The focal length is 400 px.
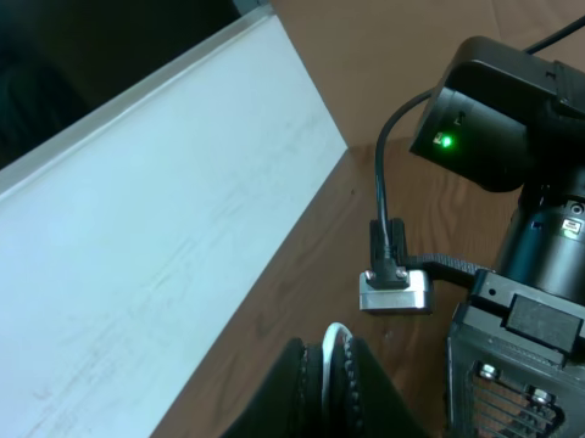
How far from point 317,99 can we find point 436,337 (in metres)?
0.659

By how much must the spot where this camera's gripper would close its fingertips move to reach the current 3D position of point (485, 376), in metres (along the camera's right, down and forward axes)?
(0.073, 0.032, 0.063)

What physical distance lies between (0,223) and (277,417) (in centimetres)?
53.0

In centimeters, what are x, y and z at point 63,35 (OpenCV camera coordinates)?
(-59.9, -48.4, 109.3)

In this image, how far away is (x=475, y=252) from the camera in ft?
1.754

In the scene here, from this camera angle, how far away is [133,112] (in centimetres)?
60.6

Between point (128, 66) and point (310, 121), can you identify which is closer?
point (310, 121)

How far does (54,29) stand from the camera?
109.2 cm

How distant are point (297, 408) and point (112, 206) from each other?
1.839 ft

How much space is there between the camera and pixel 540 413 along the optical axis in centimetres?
15.1

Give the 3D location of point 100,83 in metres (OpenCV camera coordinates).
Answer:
(-0.526, -0.375, 1.138)

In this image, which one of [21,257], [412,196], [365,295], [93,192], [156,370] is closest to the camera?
[365,295]

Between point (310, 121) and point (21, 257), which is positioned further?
point (310, 121)

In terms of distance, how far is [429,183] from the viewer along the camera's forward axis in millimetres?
722

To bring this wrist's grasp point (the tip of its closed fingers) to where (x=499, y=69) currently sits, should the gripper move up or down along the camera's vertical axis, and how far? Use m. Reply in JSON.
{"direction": "up", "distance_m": 0.105}

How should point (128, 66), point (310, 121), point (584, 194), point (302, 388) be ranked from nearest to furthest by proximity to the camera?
point (302, 388) → point (584, 194) → point (310, 121) → point (128, 66)

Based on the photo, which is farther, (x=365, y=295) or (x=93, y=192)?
(x=93, y=192)

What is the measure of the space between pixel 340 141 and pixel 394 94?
0.645 feet

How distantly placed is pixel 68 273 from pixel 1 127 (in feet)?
3.799

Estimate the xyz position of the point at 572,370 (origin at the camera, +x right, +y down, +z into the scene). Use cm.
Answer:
(12.0, 6.5, 15.8)

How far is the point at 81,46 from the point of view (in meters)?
1.092

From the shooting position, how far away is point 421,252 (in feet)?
1.935

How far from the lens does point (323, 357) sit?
0.283 ft

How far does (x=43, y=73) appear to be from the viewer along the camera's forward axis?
1.191 meters

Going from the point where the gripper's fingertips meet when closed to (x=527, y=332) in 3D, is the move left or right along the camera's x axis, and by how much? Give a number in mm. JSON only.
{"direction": "right", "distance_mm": 92}

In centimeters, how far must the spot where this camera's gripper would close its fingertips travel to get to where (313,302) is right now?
54.1

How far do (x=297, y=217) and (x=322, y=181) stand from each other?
126 mm
